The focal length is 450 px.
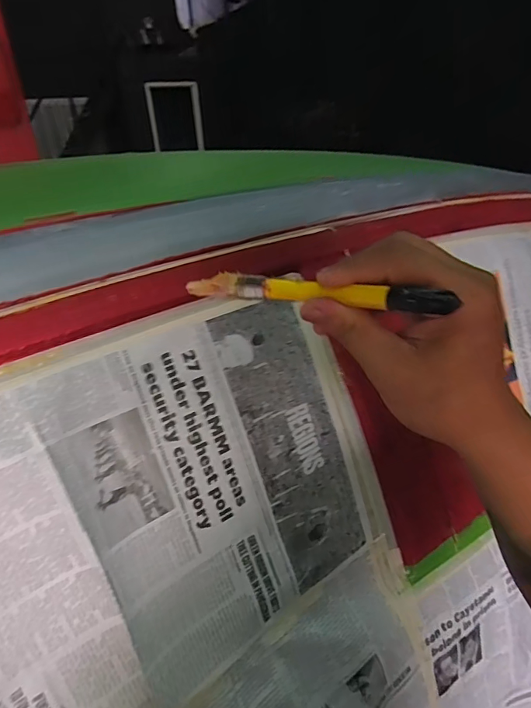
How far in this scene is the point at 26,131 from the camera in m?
2.340

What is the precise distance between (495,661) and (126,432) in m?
0.595

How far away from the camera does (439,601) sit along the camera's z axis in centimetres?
55.3

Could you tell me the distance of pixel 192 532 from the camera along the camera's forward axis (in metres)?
0.399

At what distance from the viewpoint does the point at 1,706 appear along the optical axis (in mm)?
326

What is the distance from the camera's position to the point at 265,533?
436 mm

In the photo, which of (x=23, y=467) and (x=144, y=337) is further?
(x=144, y=337)

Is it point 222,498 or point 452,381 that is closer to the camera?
point 452,381

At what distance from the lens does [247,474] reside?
0.427m

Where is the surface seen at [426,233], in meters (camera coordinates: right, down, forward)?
(0.205, -0.154, 0.570)

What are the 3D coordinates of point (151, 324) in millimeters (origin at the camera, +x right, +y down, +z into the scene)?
(-100, -26, 393)

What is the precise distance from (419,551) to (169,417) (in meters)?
0.364

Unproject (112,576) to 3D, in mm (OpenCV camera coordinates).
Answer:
(-120, 175, 353)

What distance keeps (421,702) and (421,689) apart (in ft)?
0.054

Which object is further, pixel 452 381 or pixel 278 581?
pixel 278 581

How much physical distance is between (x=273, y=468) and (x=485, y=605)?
0.379 m

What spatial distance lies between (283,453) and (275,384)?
70 mm

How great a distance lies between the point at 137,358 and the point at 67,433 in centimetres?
8.1

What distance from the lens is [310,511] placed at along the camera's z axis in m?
0.465

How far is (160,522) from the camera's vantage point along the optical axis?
38.6 centimetres

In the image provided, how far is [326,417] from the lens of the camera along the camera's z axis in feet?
1.557

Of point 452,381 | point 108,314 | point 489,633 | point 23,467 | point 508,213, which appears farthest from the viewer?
point 508,213

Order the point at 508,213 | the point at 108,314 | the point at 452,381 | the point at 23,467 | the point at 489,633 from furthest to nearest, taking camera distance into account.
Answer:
the point at 508,213, the point at 489,633, the point at 108,314, the point at 23,467, the point at 452,381
